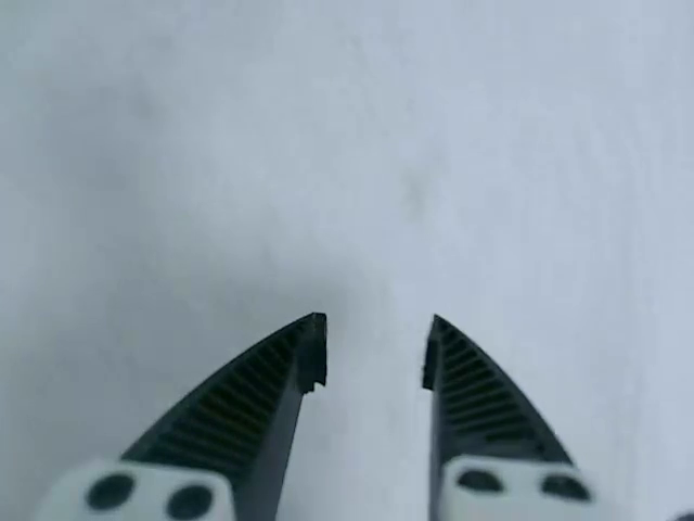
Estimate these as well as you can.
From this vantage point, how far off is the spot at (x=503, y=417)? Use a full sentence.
The spot at (x=503, y=417) lies at roughly 9.2 cm from the camera.
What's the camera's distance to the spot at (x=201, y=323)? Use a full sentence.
The photo places the spot at (x=201, y=323) at a depth of 17.3 cm.
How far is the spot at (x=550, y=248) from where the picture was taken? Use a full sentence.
The spot at (x=550, y=248) is at a depth of 17.4 cm.
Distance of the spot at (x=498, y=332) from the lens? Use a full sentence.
In camera coordinates, the spot at (x=498, y=332) has a depth of 16.9 cm.
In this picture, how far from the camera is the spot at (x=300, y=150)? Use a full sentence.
In this image, the depth of the spot at (x=300, y=150) is roughly 18.5 cm.
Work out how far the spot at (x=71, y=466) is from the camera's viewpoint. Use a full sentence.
Along the camera's viewing axis, the spot at (x=71, y=466) is 16.5 cm out.
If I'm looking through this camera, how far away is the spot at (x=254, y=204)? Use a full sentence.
The camera sees the spot at (x=254, y=204) at a depth of 18.1 cm.
